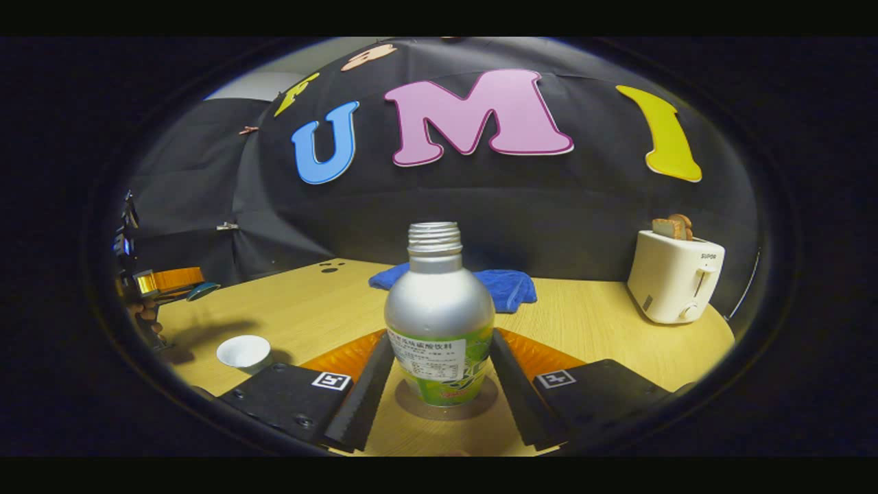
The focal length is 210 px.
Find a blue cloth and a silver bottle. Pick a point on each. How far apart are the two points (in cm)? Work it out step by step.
Blue cloth: pixel (510, 283), depth ~ 35.9 cm
Silver bottle: pixel (440, 304), depth ~ 10.4 cm
Offset across the image ~ 12.9 cm
Depth offset = 35.9 - 10.4 = 25.5 cm
Distance = sqrt(offset across the image**2 + depth offset**2) = sqrt(12.9**2 + 25.5**2) = 28.6 cm
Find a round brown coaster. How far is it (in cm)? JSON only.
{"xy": [461, 412], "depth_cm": 12.7}
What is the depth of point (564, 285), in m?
0.364
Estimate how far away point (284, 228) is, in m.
0.578
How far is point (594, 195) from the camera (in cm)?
28.2
